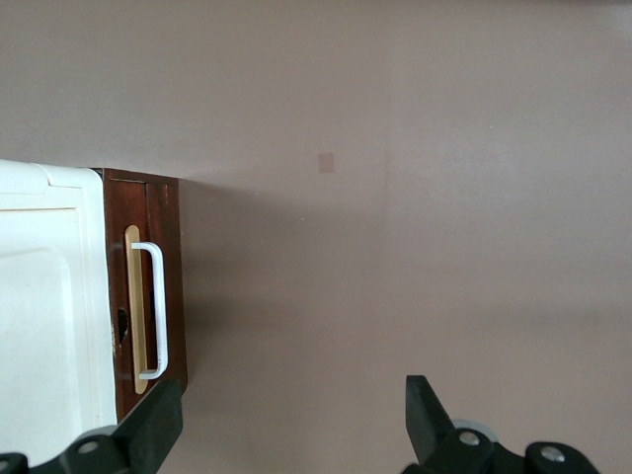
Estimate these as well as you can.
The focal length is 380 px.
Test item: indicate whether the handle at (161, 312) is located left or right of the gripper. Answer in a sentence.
Measured against the claw, the handle at (161, 312) lies left.
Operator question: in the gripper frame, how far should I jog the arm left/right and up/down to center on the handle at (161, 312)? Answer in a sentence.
Aligning the claw with the handle at (161, 312) in the tool frame takes 7.0 inches left and 3.2 inches down.
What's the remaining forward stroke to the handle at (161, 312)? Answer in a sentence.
The approach-axis offset between the TCP and the handle at (161, 312) is 11.5 inches.
